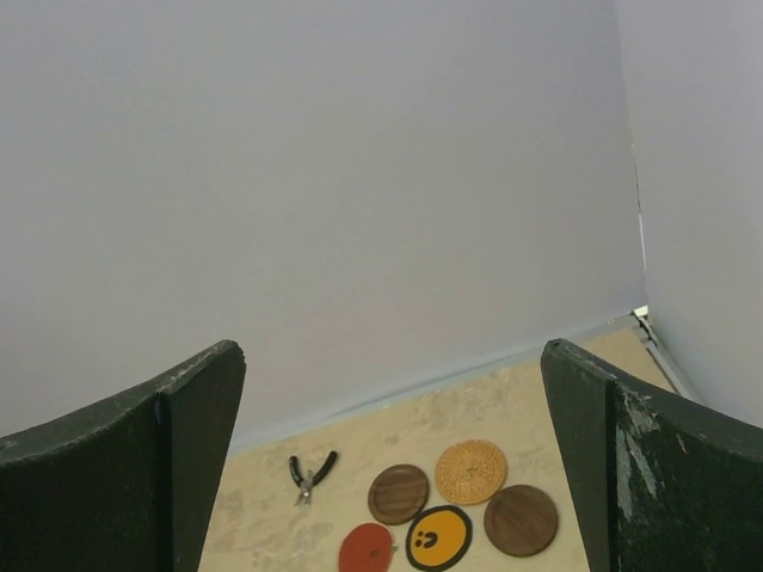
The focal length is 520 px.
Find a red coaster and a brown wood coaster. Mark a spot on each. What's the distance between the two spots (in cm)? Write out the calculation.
Red coaster: at (364, 552), depth ≈ 67.9 cm
Brown wood coaster: at (520, 520), depth ≈ 63.2 cm
Gap across the image ≈ 20.3 cm
Depth gap = 67.9 - 63.2 = 4.7 cm
Straight-line distance = √(gap across the image² + depth gap²) = √(20.3² + 4.7²) = 20.8 cm
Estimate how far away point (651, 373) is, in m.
0.714
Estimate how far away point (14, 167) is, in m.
0.629
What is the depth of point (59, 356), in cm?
79.1
